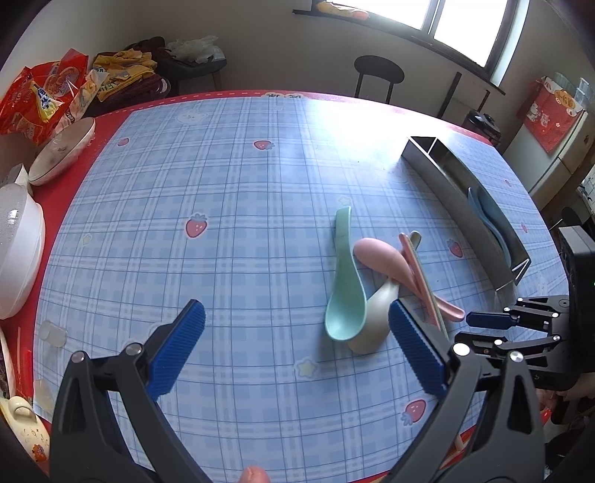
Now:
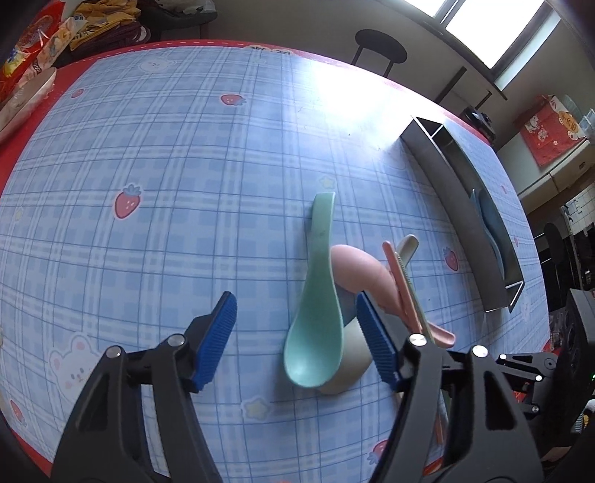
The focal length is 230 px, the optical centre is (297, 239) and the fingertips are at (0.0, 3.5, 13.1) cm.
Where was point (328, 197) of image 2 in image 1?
[345, 210]
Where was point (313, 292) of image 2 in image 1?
[341, 278]
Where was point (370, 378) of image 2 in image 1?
[394, 342]
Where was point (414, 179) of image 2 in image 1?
[416, 189]
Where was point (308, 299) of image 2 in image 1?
[339, 283]
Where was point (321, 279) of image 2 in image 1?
[347, 269]
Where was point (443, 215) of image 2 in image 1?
[445, 214]
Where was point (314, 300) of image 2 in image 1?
[343, 281]
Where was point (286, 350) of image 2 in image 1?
[326, 320]
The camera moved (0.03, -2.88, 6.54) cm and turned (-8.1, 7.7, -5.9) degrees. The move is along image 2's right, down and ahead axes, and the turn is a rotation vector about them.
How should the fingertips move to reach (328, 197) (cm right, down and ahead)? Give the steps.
Same point in image 1: (345, 210)
Lens distortion: small
With the camera's turn undone = (345, 210) rotated by (8.1, -7.7, 5.9) degrees = (319, 181)
Shift in y = 181 - 197 = -16 px
Pixels from centre = 181 - 239 = -58 px
Depth = (focal length × move down - pixels from centre × move ahead) / shift = (230 × (-2.88) - (-58) × 6.54) / (-16) = (-662.4 - (-379.32)) / (-16) = -283.08 / (-16) = 17.7 cm
Right of the camera = (x - centre x) × depth / focal length = (328 - 297) × 17.7 / 230 = 2.4 cm
Down from the camera = (y - centre y) × depth / focal length = (197 - 239) × 17.7 / 230 = -3.2 cm
Offset = (right, down, depth) - fingertips = (2.4, -3.2, 17.7) - (0.0, 3.5, 13.1) = (2.4, -6.7, 4.6) cm
Between the fingers? no
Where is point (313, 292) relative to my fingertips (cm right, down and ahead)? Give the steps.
Same point in image 1: (341, 278)
Lens distortion: small
With the camera's turn undone = (341, 278) rotated by (8.1, -7.7, 5.9) degrees = (307, 247)
Shift in y = 247 - 292 = -45 px
Pixels from centre = 247 - 239 = 8 px
Depth = (focal length × move down - pixels from centre × move ahead) / shift = (230 × (-2.88) - 8 × 6.54) / (-45) = (-662.4 - 52.32) / (-45) = -714.72 / (-45) = 15.9 cm
Right of the camera = (x - centre x) × depth / focal length = (313 - 297) × 15.9 / 230 = 1.1 cm
Down from the camera = (y - centre y) × depth / focal length = (292 - 239) × 15.9 / 230 = 3.7 cm
Offset = (right, down, depth) - fingertips = (1.1, 3.7, 15.9) - (0.0, 3.5, 13.1) = (1.1, 0.2, 2.8) cm
Between the fingers? no
